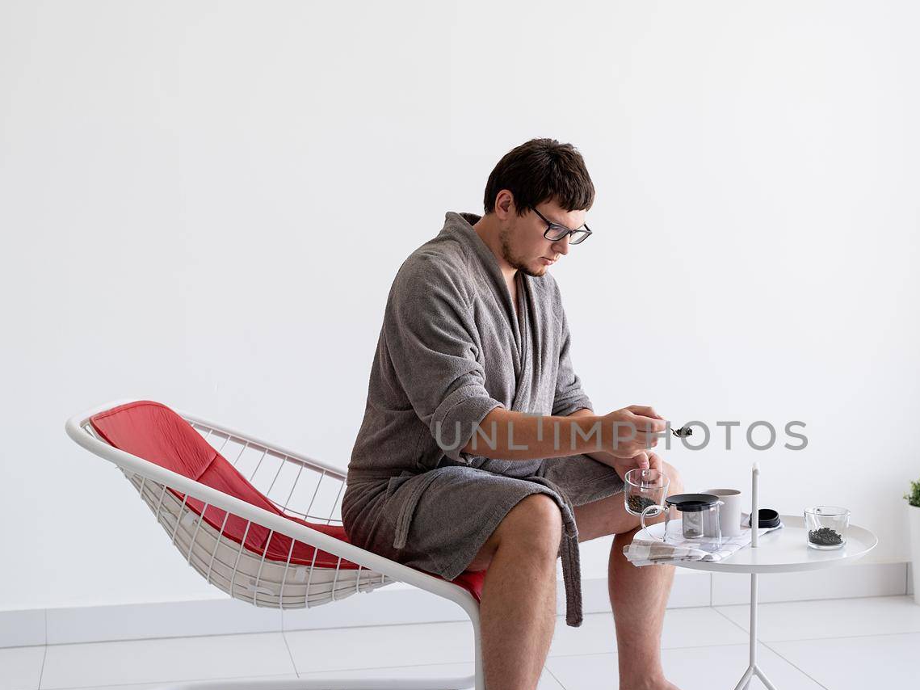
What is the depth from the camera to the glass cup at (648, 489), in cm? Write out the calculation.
Edge pixels: (641, 468), (641, 517)
Real size parallel to the image plane: about 8.9 cm
Size in the image = 517 - 468 = 49 px
Focal length: about 1260 px
Distance = focal length * real size / size in the image = 1260 * 8.9 / 49 = 228.9 cm
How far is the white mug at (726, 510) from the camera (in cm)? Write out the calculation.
Edge pixels: (721, 487), (737, 536)
Real size parallel to the image plane: about 9.3 cm
Size in the image = sqrt((737 - 721)^2 + (536 - 487)^2) = 52 px
Distance = focal length * real size / size in the image = 1260 * 9.3 / 52 = 225.3 cm
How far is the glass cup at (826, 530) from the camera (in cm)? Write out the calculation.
Edge pixels: (804, 522), (848, 522)
Real size parallel to the image plane: about 7.7 cm
Size in the image = 848 - 804 = 44 px
Distance = focal length * real size / size in the image = 1260 * 7.7 / 44 = 220.5 cm
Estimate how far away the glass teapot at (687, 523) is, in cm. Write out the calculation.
Edge pixels: (650, 530), (720, 530)
Real size parallel to the image plane: about 12.4 cm
Size in the image = 720 - 650 = 70 px
Distance = focal length * real size / size in the image = 1260 * 12.4 / 70 = 223.2 cm
